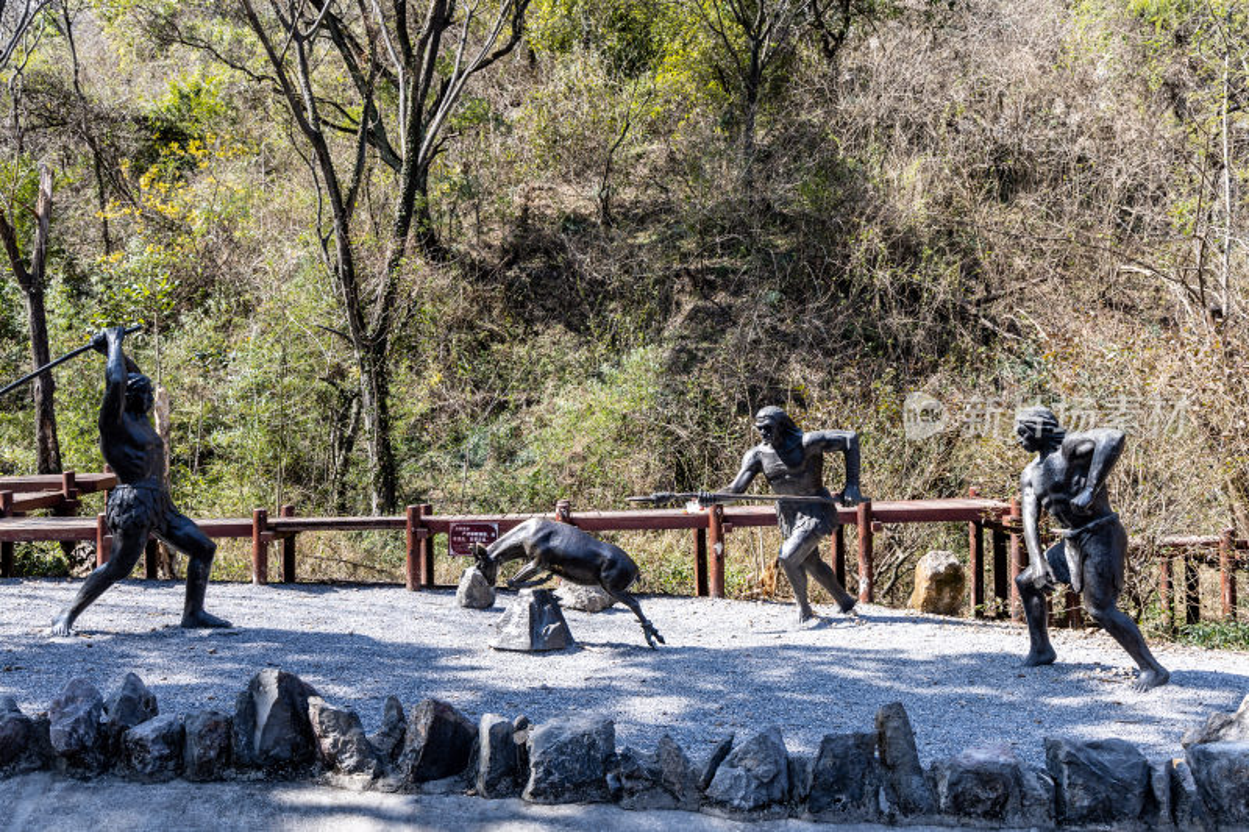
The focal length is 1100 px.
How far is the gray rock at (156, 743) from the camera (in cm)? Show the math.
Opposite edges: (158, 715), (158, 780)
True size ≈ 30.5 cm
Size in pixels = 780 − 715 = 65 px
Depth = focal length × true size / size in pixels = 1100 × 30.5 / 65 = 516.2 cm
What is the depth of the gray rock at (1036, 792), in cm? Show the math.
Opposite edges: (1038, 768), (1039, 827)
True size ≈ 24.4 cm
Size in pixels = √((1039 − 1038)² + (827 − 768)²) = 59 px
Depth = focal length × true size / size in pixels = 1100 × 24.4 / 59 = 454.9 cm
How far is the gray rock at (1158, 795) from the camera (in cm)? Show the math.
Opposite edges: (1160, 761), (1159, 831)
True size ≈ 28.7 cm
Size in pixels = √((1160 − 1159)² + (831 − 761)²) = 70 px
Depth = focal length × true size / size in pixels = 1100 × 28.7 / 70 = 451.0 cm
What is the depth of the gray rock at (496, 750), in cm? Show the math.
Opposite edges: (501, 715), (495, 797)
True size ≈ 37.0 cm
Size in pixels = √((501 − 495)² + (797 − 715)²) = 82 px
Depth = focal length × true size / size in pixels = 1100 × 37.0 / 82 = 496.3 cm
